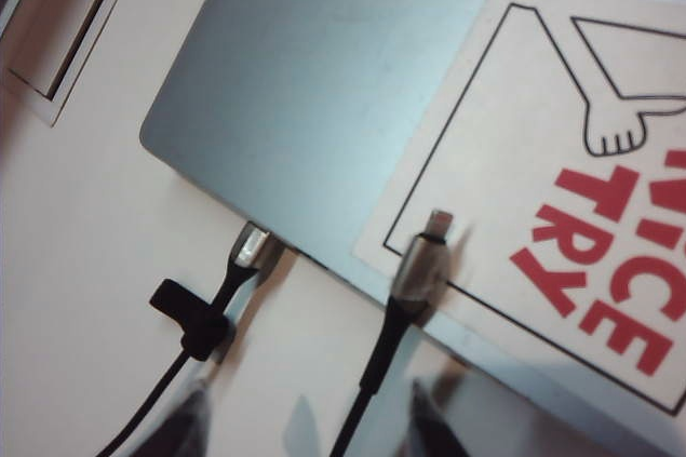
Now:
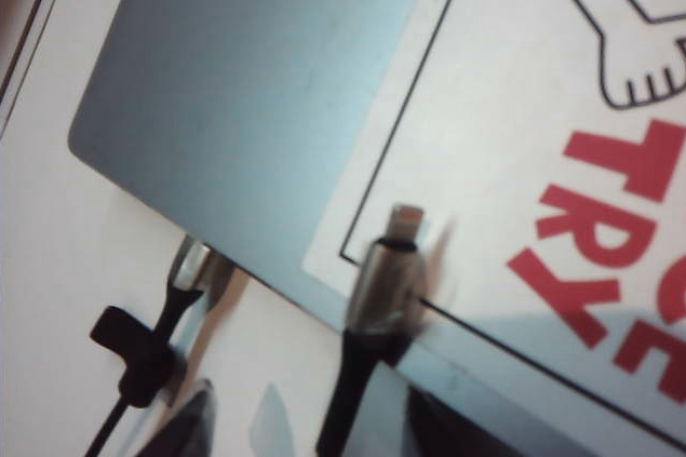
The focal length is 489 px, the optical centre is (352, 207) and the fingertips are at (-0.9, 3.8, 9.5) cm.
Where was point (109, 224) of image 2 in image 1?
[166, 208]
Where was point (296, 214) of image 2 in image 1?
[349, 212]
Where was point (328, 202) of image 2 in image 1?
[376, 205]
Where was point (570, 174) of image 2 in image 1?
[558, 198]
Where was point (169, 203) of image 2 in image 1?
[236, 195]
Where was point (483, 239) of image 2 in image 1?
[493, 239]
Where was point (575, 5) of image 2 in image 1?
[571, 79]
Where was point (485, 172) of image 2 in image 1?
[498, 191]
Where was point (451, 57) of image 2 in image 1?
[478, 106]
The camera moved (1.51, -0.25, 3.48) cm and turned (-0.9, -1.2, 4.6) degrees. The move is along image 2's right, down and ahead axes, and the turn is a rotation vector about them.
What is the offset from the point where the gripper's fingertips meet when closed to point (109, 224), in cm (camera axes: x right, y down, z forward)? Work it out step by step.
Match in image 1: (166, 208)
Lens distortion: small
With the camera's turn undone = (166, 208) rotated by (0.9, 1.2, -4.6) degrees = (178, 215)
Parallax in x = 178 - 109 = 69 px
Pixels from centre = 178 - 352 = -174 px
Depth = (focal length * move right - pixels from centre * move ahead) / parallax = (489 * 1.51 - (-174) * 3.48) / 69 = (738.39 - (-605.52)) / 69 = 1343.91 / 69 = 19.5 cm
Right of the camera = (x - centre x) * depth / focal length = (109 - 352) * 19.5 / 489 = -9.7 cm
Down from the camera = (y - centre y) * depth / focal length = (224 - 207) * 19.5 / 489 = 0.7 cm
Offset = (right, down, depth) - fingertips = (-9.7, 0.7, 19.5) - (-0.9, 3.8, 9.5) = (-8.8, -3.1, 10.0) cm
Is that point where the fingertips would close? no
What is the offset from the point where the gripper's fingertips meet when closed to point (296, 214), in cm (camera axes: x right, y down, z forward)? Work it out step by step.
Match in image 1: (349, 212)
Lens distortion: small
With the camera's turn undone = (349, 212) rotated by (0.9, 1.2, -4.6) degrees = (359, 204)
Parallax in x = 359 - 296 = 63 px
Pixels from centre = 359 - 352 = 7 px
Depth = (focal length * move right - pixels from centre * move ahead) / parallax = (489 * 1.51 - 7 * 3.48) / 63 = (738.39 - 24.36) / 63 = 714.03 / 63 = 11.3 cm
Right of the camera = (x - centre x) * depth / focal length = (296 - 352) * 11.3 / 489 = -1.3 cm
Down from the camera = (y - centre y) * depth / focal length = (214 - 207) * 11.3 / 489 = 0.2 cm
Offset = (right, down, depth) - fingertips = (-1.3, 0.2, 11.3) - (-0.9, 3.8, 9.5) = (-0.4, -3.6, 1.8) cm
Is that point where the fingertips would close? no
